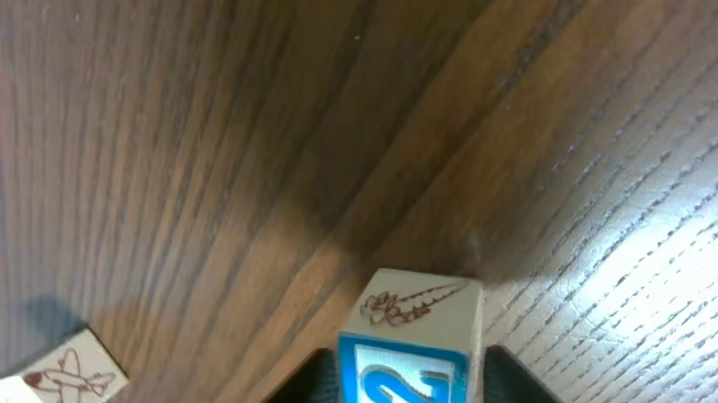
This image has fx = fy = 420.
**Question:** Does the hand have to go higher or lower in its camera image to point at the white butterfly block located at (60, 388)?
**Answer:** Down

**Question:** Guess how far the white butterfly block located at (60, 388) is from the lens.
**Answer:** 0.161 metres

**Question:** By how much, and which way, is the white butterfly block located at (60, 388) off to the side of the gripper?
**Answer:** Left 0.135 metres

